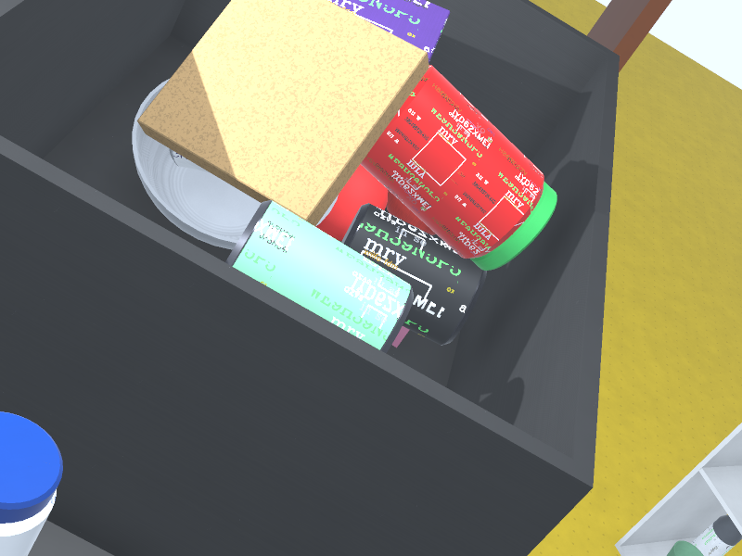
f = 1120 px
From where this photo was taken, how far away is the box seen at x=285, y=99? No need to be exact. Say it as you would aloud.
Twenty-eight inches.
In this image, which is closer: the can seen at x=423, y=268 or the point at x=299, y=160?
The point at x=299, y=160.
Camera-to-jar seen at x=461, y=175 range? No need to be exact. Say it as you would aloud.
Thirty-one inches.
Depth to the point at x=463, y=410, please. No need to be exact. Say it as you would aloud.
Twenty-two inches.
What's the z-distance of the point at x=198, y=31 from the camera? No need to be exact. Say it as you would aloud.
Forty-four inches.
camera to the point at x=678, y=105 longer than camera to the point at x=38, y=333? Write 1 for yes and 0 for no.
1
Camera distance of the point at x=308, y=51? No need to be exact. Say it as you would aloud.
Twenty-nine inches.
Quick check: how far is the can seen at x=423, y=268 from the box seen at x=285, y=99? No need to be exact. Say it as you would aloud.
Seven inches.
